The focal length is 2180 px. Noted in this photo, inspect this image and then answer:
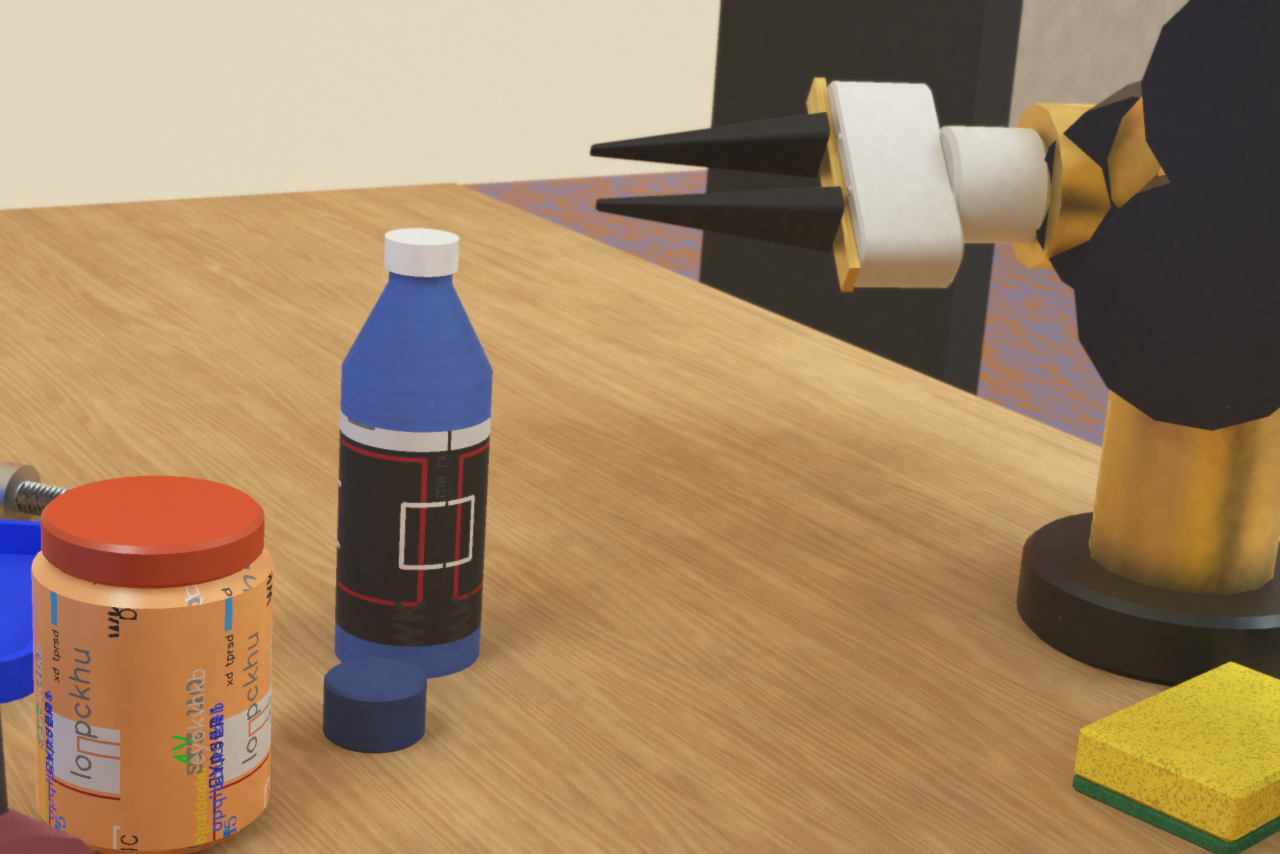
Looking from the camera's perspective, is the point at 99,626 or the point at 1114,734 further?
the point at 1114,734

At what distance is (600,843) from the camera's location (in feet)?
2.578

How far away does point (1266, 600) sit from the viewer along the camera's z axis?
96.6cm

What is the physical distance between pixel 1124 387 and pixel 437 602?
30.8 centimetres

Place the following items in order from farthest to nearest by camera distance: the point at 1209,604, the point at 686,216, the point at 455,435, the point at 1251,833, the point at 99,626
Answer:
1. the point at 686,216
2. the point at 1209,604
3. the point at 455,435
4. the point at 1251,833
5. the point at 99,626

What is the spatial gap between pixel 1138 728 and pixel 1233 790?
0.180 ft

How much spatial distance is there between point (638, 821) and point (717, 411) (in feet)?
1.730

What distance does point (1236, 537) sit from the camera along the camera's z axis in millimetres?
961

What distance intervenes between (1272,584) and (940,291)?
7.442 ft

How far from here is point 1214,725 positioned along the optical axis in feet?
2.800

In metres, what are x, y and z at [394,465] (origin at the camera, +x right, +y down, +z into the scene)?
(-0.099, 0.016, 0.881)

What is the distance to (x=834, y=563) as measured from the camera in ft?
3.521

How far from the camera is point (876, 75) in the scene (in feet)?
10.820

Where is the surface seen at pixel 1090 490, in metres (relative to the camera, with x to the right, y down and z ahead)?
(0.250, 0.035, 1.209)

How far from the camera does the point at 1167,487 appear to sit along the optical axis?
95.9 centimetres

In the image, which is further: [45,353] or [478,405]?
[45,353]

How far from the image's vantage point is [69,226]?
1.654 meters

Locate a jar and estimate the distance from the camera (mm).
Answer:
(152, 664), 727 mm
